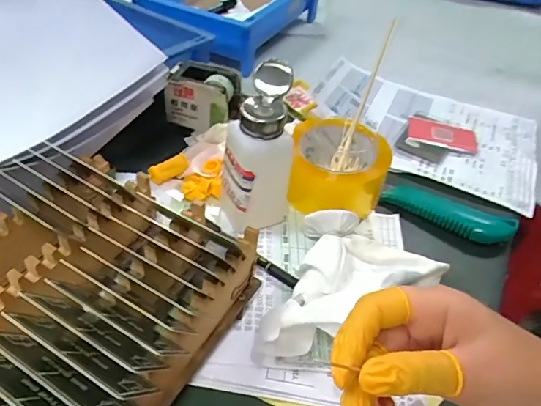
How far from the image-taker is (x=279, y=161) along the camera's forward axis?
40.8 centimetres

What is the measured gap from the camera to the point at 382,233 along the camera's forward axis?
45.7 cm

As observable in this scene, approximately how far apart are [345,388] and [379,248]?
208mm

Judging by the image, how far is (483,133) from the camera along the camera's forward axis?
0.601 meters

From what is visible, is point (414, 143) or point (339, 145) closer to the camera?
point (339, 145)

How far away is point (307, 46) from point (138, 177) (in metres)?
0.502

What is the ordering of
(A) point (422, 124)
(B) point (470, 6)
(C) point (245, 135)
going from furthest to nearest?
(B) point (470, 6) → (A) point (422, 124) → (C) point (245, 135)

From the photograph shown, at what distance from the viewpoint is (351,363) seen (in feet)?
0.718

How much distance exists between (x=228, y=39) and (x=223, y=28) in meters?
0.016

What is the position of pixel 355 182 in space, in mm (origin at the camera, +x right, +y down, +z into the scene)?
(82, -20, 438)

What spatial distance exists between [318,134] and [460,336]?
287 millimetres

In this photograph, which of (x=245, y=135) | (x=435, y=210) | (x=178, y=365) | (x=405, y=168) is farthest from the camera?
(x=405, y=168)

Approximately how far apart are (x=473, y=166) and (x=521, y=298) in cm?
86.2

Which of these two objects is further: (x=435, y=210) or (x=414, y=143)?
(x=414, y=143)

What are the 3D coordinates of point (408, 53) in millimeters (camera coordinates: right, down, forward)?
(213, -232, 701)

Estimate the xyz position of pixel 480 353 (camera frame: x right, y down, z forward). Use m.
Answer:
(0.106, 0.076, 0.232)

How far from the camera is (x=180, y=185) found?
475mm

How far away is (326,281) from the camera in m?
0.386

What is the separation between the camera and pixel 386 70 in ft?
2.407

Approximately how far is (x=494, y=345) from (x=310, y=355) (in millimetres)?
148

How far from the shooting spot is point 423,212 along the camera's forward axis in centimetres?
47.4

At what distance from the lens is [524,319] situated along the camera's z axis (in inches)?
49.80

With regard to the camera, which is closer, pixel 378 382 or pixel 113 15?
pixel 378 382
